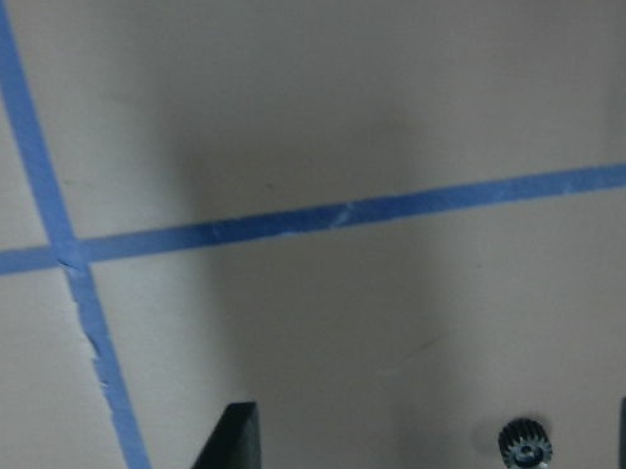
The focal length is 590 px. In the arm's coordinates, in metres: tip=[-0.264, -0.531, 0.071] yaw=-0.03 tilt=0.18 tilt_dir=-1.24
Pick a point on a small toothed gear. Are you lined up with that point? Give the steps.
Small toothed gear: pixel (527, 450)
Going straight down, the gripper lands at: (408, 288)
Offset right in the image ≈ 0.051 m
Offset up in the image ≈ -0.080 m
Image right, in the arm's axes = (cos(yaw), sin(yaw)) = (cos(-0.03), sin(-0.03)) = (1.000, -0.030)
Image up, in the arm's axes = (-sin(yaw), cos(yaw)) = (0.030, 1.000)
Move = offset right × image right + offset up × image up = 0.051 × (1.000, -0.030) + (-0.080) × (0.030, 1.000) = (0.049, -0.082) m
New position = tip + move = (-0.264, -0.531) + (0.049, -0.082) = (-0.215, -0.613) m
Distance to move = √(0.049² + (-0.082)²) = 0.096 m
Lined up (within 0.02 m)? 0.096 ≥ 0.02, so no
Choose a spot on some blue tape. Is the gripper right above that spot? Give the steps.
Blue tape: pixel (5, 59)
Going straight down, the gripper lands at: (408, 288)
Offset right in the image ≈ -0.138 m
Offset up in the image ≈ 0.095 m
Image right, in the arm's axes = (cos(yaw), sin(yaw)) = (cos(-0.03), sin(-0.03)) = (1.000, -0.030)
Image up, in the arm's axes = (-sin(yaw), cos(yaw)) = (0.030, 1.000)
Move = offset right × image right + offset up × image up = -0.138 × (1.000, -0.030) + 0.095 × (0.030, 1.000) = (-0.135, 0.099) m
New position = tip + move = (-0.264, -0.531) + (-0.135, 0.099) = (-0.399, -0.432) m
Distance to move = √((-0.135)² + 0.099²) = 0.167 m
Lined up (within 0.02 m)? 0.167 ≥ 0.02, so no
